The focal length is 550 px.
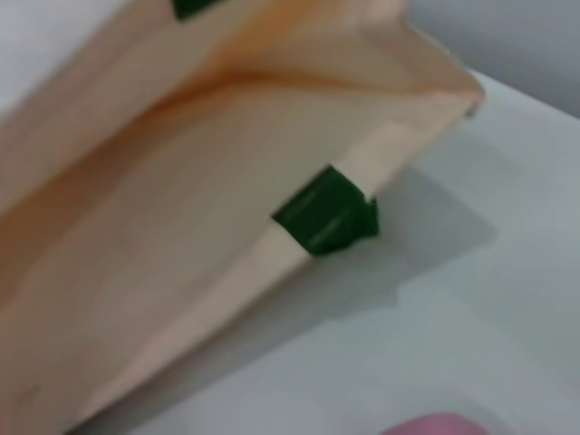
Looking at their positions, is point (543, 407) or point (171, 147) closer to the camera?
point (543, 407)

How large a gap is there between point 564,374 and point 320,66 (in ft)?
0.68

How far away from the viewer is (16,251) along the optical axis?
1.095 ft

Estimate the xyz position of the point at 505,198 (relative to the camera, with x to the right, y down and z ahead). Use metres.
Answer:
(0.119, -0.012, 0.315)

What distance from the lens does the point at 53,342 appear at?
11.62 inches

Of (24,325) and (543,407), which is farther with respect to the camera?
(24,325)

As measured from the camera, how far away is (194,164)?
34.0cm

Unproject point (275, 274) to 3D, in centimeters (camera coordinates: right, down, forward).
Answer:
(-1.0, 2.7, 26.3)

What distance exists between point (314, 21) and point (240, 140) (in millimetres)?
83

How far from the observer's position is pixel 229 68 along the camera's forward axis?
1.147 feet

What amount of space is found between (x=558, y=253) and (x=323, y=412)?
14.7 centimetres

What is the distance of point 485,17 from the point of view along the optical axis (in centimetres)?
40.3

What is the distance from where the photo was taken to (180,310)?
0.28 m

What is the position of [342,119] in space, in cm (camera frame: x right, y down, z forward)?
(2.7, -5.8, 32.1)

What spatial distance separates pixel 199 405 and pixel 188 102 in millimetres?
194

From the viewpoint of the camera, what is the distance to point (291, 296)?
0.958 feet

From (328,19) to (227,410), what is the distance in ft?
0.69

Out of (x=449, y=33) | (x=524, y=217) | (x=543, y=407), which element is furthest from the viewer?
(x=449, y=33)

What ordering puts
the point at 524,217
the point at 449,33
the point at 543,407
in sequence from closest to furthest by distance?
the point at 543,407 → the point at 524,217 → the point at 449,33

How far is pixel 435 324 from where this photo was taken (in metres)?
0.27

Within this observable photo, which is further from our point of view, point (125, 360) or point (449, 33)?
point (449, 33)

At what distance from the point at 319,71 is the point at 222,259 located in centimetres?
12.7

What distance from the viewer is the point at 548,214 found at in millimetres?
304
